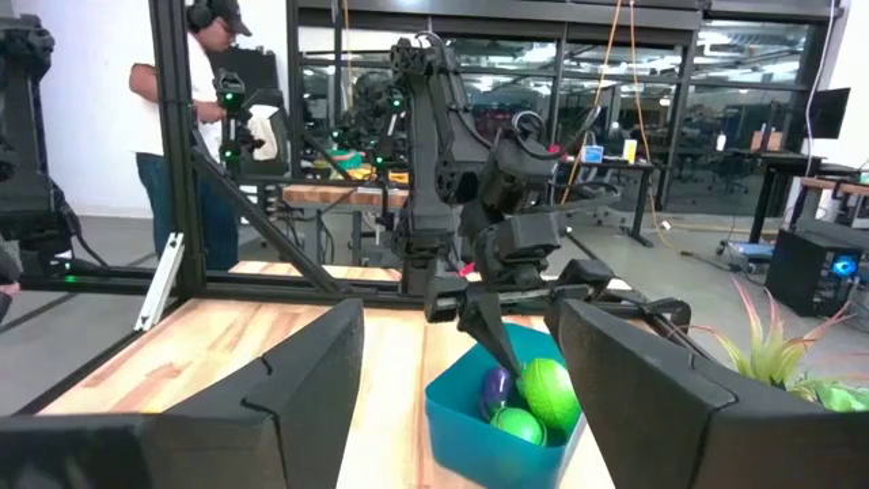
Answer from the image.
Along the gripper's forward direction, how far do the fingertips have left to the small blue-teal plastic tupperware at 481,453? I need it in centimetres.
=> Approx. 17 cm.
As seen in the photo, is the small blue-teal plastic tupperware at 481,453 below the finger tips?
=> Yes.
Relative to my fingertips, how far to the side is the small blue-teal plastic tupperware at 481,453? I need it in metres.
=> Roughly 0.03 m to the right.
